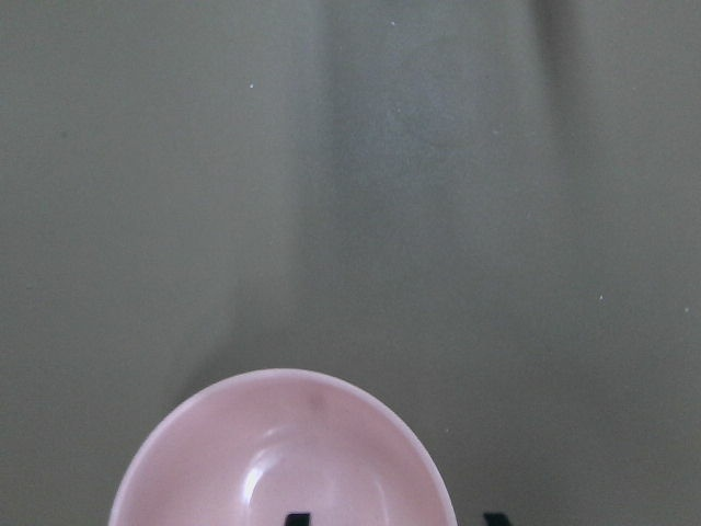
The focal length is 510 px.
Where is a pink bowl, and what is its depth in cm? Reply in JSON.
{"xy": [271, 444], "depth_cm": 23.9}
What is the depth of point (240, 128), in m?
0.294
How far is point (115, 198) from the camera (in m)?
0.292
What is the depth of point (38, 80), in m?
0.318
